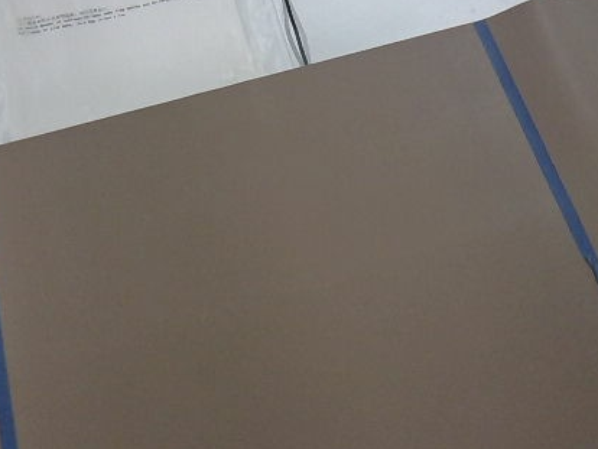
How far into the scene is point <306, 445>, counting from the camera? Tell me briefly. 43.1 cm.
Report the depth value at point <272, 441>. Tell me briefly. Approximately 43.1 cm.
So how far is point <522, 16> from point <130, 259>? Tell me briefly. Around 35.6 cm, point to point.
Tell me the distance from the viewpoint to point <522, 16>. Tell me briefly. It's 53.2 cm away.
Looking at this photo, what's the depth of point <278, 324>? Tell me briefly. Around 45.3 cm.
